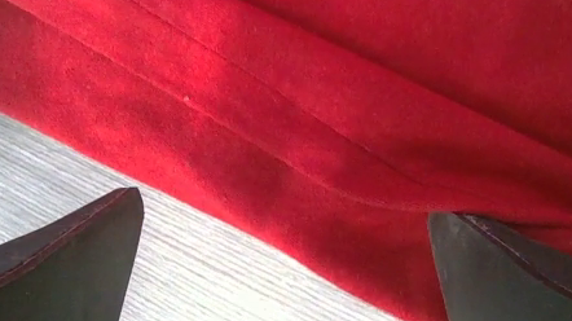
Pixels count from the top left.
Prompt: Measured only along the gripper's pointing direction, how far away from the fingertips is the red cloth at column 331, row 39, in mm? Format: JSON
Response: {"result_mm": 38}

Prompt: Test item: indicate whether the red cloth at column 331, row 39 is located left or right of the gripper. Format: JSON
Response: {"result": "right"}

